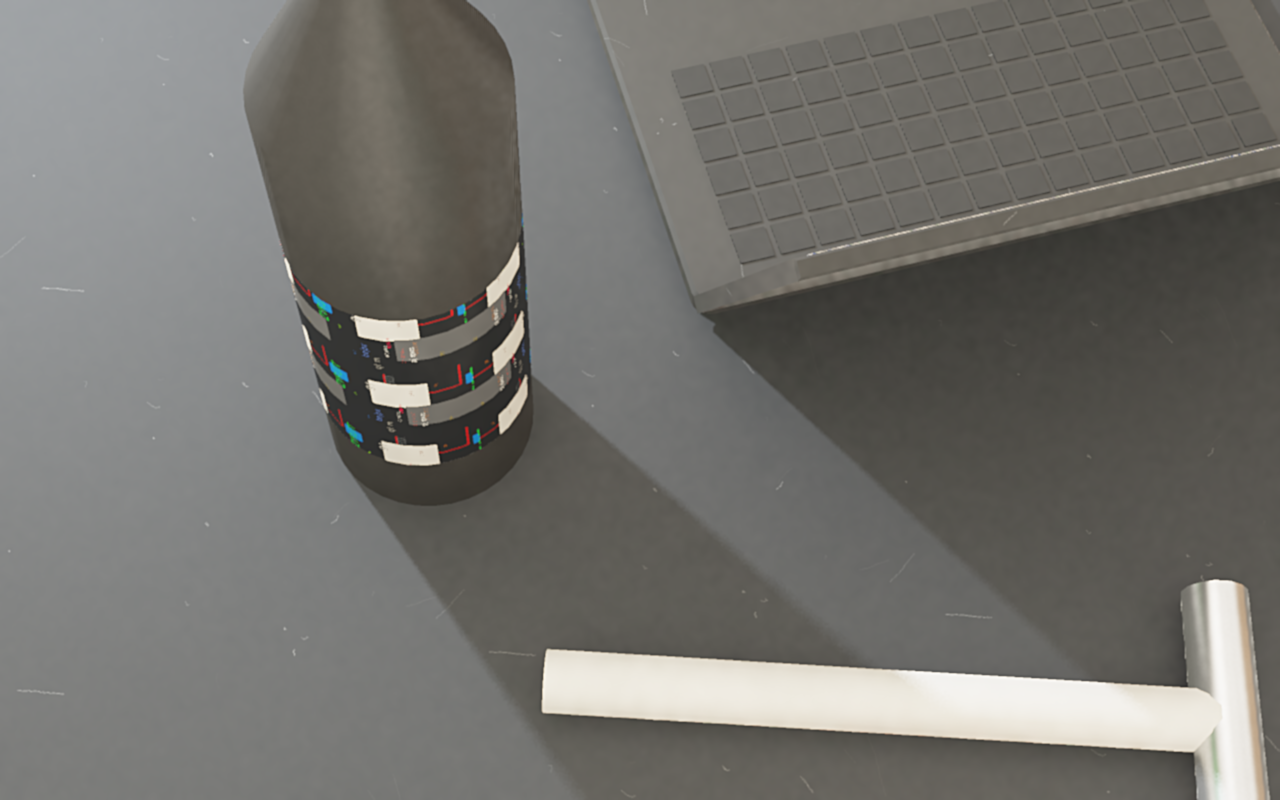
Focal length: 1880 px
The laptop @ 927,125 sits 880 millimeters from the camera.
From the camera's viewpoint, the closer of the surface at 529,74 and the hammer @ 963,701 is the hammer @ 963,701.
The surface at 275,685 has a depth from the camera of 759 millimeters.
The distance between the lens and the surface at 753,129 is 877 millimeters.
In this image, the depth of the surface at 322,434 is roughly 812 millimeters.
